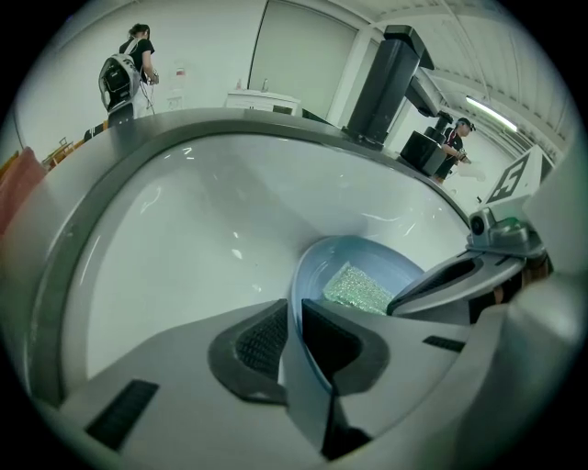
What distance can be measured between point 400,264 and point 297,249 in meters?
0.19

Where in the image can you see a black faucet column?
(382, 87)

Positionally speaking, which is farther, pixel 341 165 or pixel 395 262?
pixel 395 262

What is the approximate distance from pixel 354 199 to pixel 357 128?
10.0 centimetres

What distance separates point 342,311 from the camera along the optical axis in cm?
8.0

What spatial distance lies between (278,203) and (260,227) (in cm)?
3.3

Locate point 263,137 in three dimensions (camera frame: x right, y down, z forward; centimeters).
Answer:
(-2.8, -8.7, 10.9)

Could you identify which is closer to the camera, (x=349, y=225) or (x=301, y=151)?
(x=301, y=151)

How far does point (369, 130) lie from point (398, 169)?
7.2 centimetres

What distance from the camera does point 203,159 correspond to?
0.302 feet

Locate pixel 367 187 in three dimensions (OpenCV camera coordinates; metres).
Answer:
(0.099, -0.063, 0.172)

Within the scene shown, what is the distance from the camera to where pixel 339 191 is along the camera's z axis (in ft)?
0.55

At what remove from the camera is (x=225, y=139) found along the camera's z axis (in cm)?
9.8

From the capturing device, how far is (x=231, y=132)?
0.322 feet

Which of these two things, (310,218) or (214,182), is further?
(310,218)

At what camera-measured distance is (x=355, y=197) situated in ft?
0.58

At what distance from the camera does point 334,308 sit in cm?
8.5

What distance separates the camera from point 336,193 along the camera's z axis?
16.7cm
